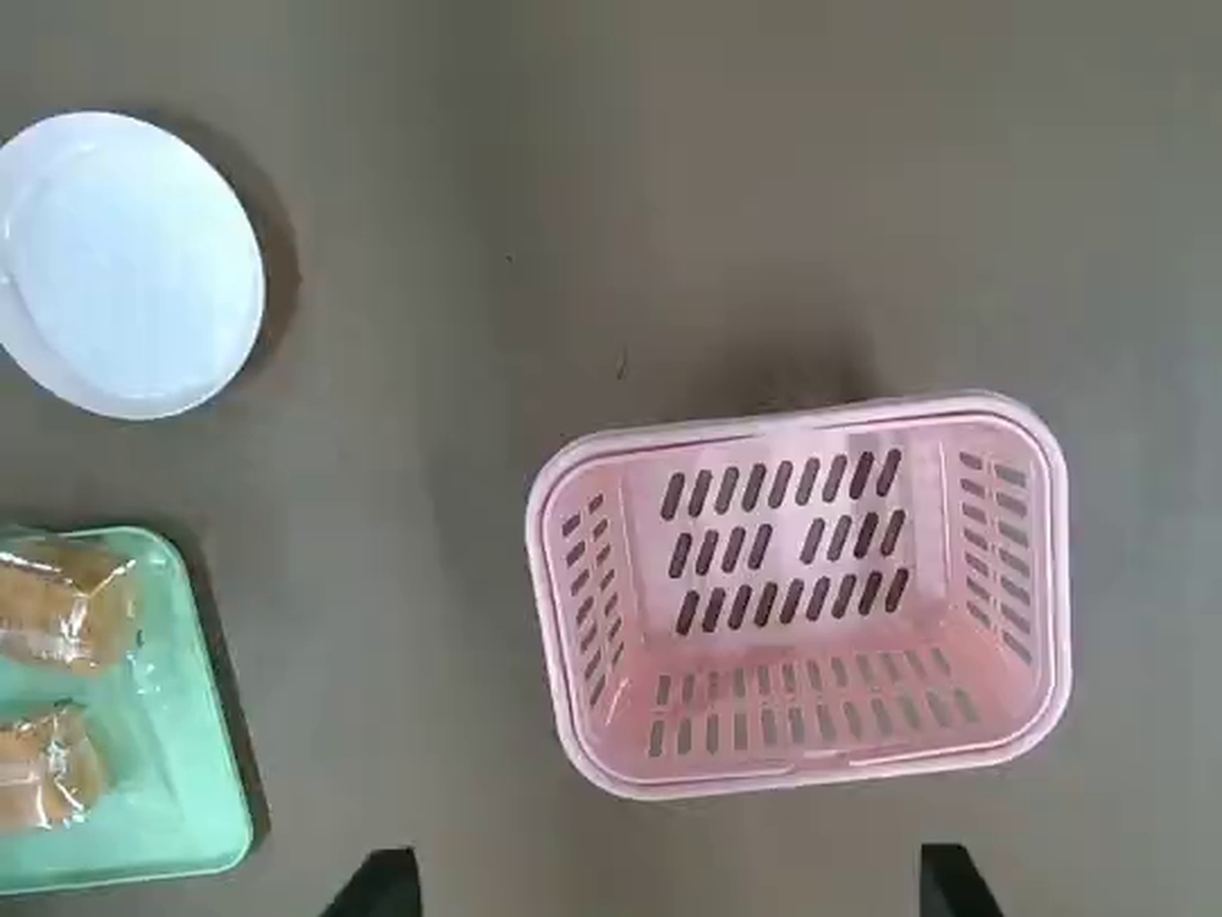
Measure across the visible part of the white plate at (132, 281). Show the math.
Actual span: about 18.6 cm
Edges: (132, 118), (132, 418)
Span in pixels = 418 - 118 = 300 px
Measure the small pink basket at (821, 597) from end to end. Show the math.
Actual span: about 27.6 cm
Edges: (543, 625), (1066, 569)
Span in pixels = sqrt((1066 - 543)^2 + (625 - 569)^2) = 526 px
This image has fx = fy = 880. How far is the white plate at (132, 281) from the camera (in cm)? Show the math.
Distance = focal length * actual span / span in pixels = 880 * 18.6 / 300 = 54.6 cm
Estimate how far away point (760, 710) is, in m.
0.544
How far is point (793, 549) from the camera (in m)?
0.605
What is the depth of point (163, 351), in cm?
57.2
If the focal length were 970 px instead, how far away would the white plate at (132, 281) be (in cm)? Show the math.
Distance = focal length * actual span / span in pixels = 970 * 18.6 / 300 = 60.1 cm
